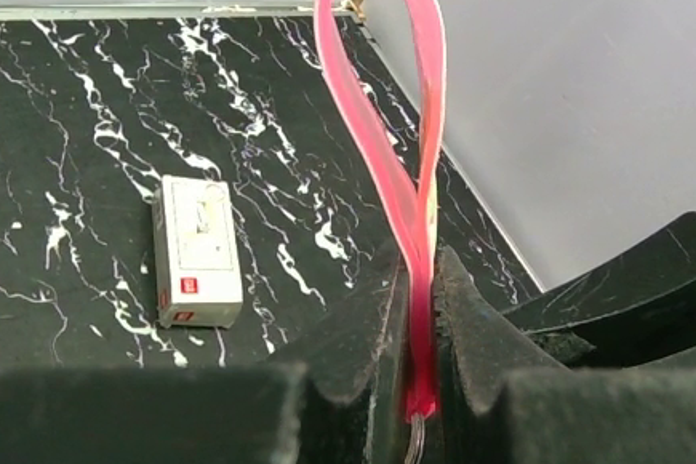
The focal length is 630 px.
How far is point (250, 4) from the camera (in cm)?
73.3
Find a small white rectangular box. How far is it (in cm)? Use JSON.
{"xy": [200, 287], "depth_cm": 45.5}
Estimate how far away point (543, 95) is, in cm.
74.6
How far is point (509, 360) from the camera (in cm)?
7.8
